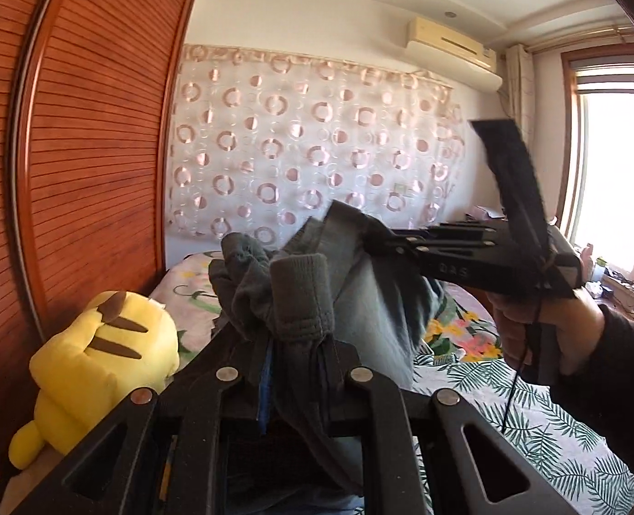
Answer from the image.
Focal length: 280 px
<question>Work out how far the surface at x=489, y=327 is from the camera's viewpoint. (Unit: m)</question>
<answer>~1.046 metres</answer>
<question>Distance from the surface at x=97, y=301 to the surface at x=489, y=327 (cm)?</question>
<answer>~135.8 centimetres</answer>
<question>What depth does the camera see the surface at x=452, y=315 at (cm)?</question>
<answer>~111.5 centimetres</answer>
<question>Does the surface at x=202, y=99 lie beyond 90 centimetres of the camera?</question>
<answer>Yes</answer>
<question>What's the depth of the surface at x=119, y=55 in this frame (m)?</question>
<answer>~0.482 metres</answer>
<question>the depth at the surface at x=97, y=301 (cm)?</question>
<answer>~42.5 centimetres</answer>
